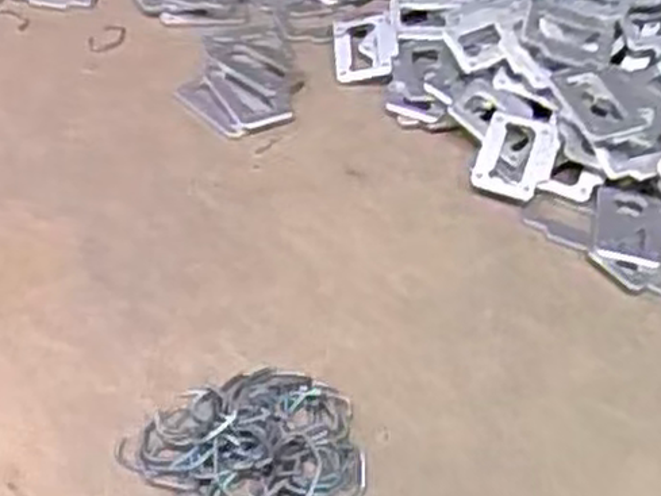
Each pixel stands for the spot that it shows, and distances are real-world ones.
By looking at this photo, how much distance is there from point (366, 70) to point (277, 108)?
6.7 centimetres

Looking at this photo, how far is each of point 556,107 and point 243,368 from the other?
23.8 centimetres

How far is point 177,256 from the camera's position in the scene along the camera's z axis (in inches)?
18.39

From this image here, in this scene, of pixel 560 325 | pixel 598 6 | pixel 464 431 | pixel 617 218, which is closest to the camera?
pixel 464 431

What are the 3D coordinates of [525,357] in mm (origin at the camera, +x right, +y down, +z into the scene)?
(88, 49, 450)

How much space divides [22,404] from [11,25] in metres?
0.269

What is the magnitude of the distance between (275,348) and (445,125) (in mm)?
186

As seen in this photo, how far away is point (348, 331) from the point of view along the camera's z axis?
444 mm

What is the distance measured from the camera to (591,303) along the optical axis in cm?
48.0

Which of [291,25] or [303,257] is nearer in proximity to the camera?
[303,257]

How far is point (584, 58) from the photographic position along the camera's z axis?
56.5cm

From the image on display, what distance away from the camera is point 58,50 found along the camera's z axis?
56.7cm

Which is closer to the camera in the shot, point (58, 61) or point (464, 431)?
point (464, 431)

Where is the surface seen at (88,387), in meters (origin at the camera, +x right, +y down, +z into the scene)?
(-0.101, 0.058, 0.413)

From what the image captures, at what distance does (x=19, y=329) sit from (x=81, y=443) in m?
0.068

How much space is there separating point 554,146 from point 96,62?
0.864 ft

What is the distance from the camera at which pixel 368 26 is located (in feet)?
1.987

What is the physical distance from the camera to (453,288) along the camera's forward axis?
472mm

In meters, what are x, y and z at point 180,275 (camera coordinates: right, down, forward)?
(-0.070, 0.012, 0.460)

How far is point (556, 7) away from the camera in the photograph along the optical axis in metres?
0.584

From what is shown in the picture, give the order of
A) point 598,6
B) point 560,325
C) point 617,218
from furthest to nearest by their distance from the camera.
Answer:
point 598,6, point 617,218, point 560,325

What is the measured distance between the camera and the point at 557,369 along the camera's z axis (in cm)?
44.8

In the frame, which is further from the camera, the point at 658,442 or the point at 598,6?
the point at 598,6
